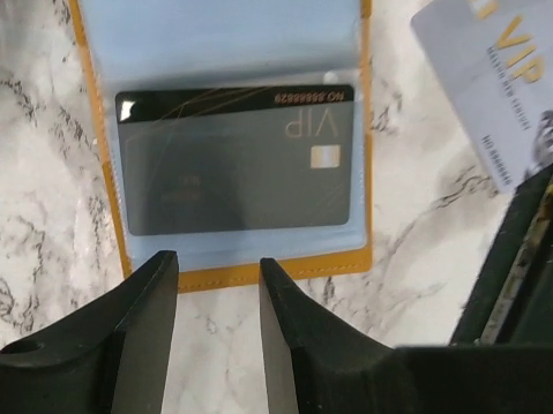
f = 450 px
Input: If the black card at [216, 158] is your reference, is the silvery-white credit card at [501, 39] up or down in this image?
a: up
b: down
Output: a
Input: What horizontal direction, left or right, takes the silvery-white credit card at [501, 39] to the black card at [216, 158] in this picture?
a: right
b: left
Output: b
